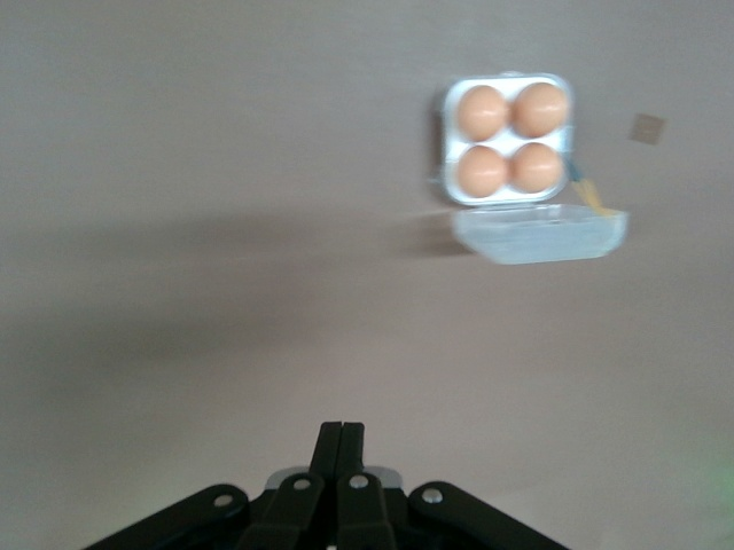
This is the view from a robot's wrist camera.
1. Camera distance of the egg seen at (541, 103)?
33.1 cm.
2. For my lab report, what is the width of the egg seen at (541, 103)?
4.1 cm.
